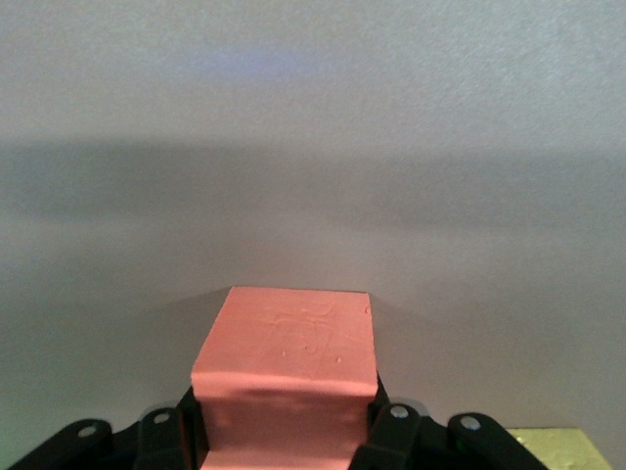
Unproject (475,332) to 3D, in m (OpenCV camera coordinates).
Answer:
(0.076, 0.045, 0.177)

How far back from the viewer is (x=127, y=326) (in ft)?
0.602

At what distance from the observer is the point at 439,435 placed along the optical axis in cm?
10.9

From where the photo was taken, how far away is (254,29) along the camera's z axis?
13.9 centimetres

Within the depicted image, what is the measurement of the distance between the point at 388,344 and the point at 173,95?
14.4 centimetres

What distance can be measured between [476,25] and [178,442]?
0.540ft

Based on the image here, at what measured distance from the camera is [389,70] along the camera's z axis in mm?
142

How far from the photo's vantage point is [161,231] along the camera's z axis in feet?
0.545

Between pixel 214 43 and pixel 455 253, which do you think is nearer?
pixel 214 43

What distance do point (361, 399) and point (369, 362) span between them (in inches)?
0.51

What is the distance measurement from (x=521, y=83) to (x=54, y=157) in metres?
0.190

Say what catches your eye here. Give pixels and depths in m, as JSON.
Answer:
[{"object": "yellow block", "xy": [558, 448], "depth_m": 0.186}]

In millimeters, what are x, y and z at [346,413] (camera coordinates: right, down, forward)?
(10, 56, 120)

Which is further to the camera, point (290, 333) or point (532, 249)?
point (532, 249)

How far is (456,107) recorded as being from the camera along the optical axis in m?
0.145

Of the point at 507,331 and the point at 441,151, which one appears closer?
the point at 441,151

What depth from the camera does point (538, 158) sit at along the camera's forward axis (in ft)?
0.493

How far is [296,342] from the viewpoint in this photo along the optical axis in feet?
0.443
